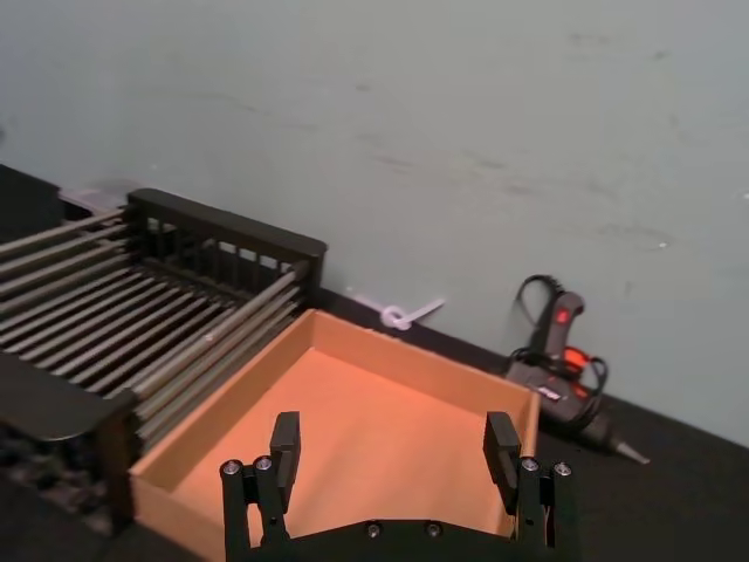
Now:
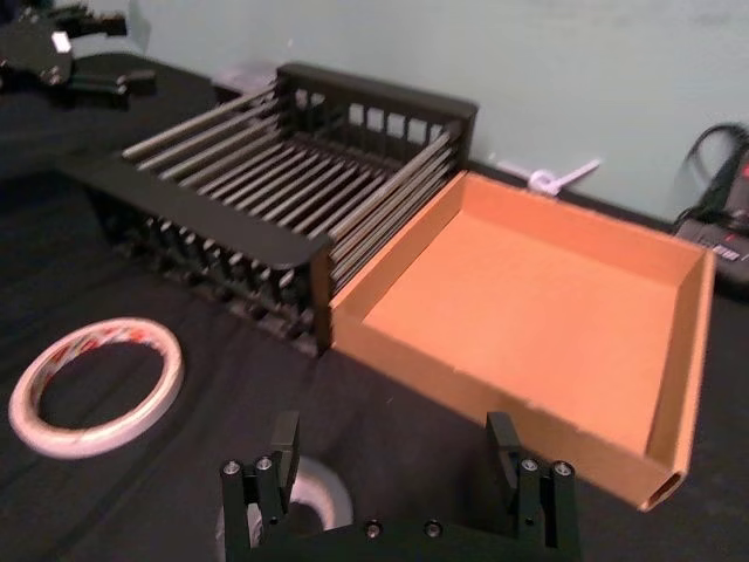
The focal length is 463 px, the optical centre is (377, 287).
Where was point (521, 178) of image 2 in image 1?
[375, 312]
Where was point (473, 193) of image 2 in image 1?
[322, 330]
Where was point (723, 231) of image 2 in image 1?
[545, 373]
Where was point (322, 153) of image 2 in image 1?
[172, 281]
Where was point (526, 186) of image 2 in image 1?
[377, 321]
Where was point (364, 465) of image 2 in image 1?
out of view
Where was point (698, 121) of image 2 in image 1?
[520, 272]
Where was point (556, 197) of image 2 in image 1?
[403, 335]
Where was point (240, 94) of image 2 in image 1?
[90, 212]
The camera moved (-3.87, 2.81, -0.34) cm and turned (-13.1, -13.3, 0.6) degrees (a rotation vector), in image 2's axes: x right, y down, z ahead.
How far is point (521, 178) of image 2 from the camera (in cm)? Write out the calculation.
In image 1: (375, 312)
Lens distortion: small
Corrected for the turn = (375, 312) rotated by (13.1, 13.3, -0.6) degrees = (485, 203)
Shift in x = 485 - 521 = -36 px
Pixels from centre = 485 - 377 = 108 px
Depth = (focal length * move right - pixels from centre * move ahead) / shift = (463 * (-3.87) - 108 * (-0.34)) / (-36) = (-1791.81 - (-36.72)) / (-36) = -1755.09 / (-36) = 48.8 cm
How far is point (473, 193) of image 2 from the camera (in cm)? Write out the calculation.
In image 1: (322, 330)
Lens distortion: small
Corrected for the turn = (322, 330) rotated by (13.1, 13.3, -0.6) degrees = (430, 223)
Shift in x = 430 - 473 = -43 px
Pixels from centre = 430 - 377 = 53 px
Depth = (focal length * move right - pixels from centre * move ahead) / shift = (463 * (-3.87) - 53 * (-0.34)) / (-43) = (-1791.81 - (-18.02)) / (-43) = -1773.79 / (-43) = 41.3 cm
